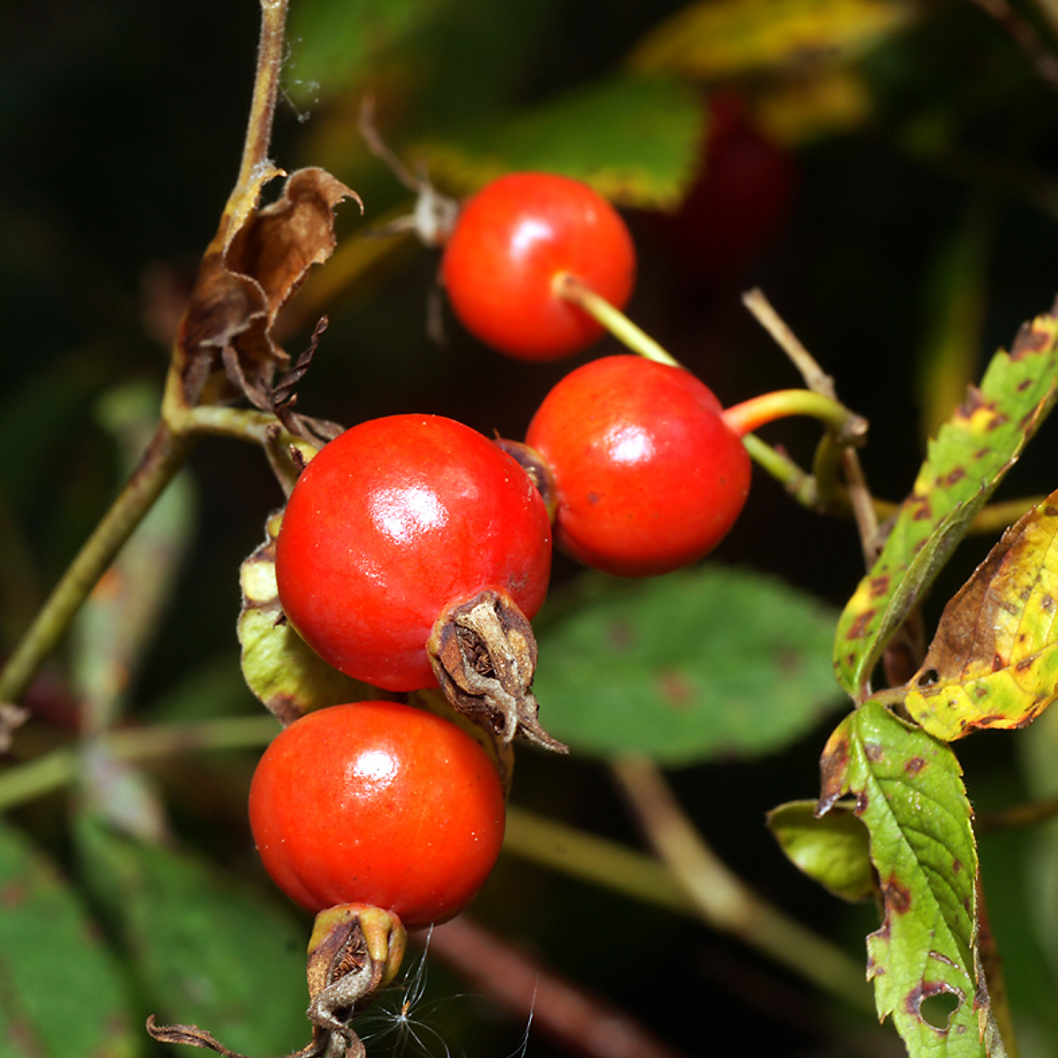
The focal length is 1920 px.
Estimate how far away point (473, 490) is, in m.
0.08
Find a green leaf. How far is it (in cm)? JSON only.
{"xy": [924, 913], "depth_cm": 8.2}
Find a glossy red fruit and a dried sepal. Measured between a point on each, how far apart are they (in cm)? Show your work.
Glossy red fruit: pixel (405, 542), depth ≈ 8.0 cm
Dried sepal: pixel (334, 1006), depth ≈ 8.3 cm
Gap in the image plane ≈ 2.0 cm
Depth gap = 8.3 - 8.0 = 0.3 cm
Total distance = √(gap in the image plane² + depth gap²) = √(2.0² + 0.3²) = 2.0 cm
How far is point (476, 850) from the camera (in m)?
0.08
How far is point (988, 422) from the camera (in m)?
0.09
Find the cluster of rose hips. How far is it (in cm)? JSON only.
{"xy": [465, 597], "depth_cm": 8.0}
